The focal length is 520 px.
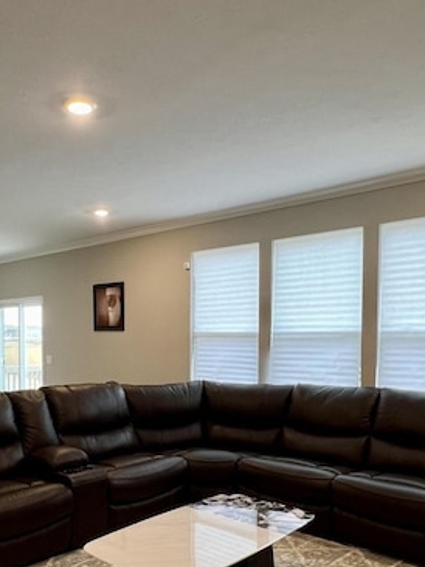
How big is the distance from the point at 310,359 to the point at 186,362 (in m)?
1.39

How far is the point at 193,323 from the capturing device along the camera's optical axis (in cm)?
549

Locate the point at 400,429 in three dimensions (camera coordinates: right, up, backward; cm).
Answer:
(133, -109, -382)

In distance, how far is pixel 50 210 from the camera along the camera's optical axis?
4989mm

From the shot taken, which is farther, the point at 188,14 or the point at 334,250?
the point at 334,250

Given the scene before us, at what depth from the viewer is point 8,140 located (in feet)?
10.8

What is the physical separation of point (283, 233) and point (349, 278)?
30.2 inches

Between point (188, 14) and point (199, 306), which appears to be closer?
point (188, 14)

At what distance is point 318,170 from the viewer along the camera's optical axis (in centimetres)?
415

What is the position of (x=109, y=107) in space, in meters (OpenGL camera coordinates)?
(-0.58, 0.90, -2.91)

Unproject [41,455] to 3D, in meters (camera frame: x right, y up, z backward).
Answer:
(-1.21, -1.22, -3.36)

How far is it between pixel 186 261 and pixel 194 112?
2666 millimetres

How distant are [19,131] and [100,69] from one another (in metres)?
0.91

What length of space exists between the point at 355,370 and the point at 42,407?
8.51 ft

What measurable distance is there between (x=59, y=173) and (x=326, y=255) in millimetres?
2338

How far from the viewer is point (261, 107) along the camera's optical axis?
304cm

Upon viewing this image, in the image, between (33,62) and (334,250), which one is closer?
(33,62)

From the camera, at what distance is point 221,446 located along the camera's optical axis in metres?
4.56

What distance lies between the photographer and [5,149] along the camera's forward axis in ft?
11.2

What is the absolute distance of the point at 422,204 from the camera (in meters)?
4.29

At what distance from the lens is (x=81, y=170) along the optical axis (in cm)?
388
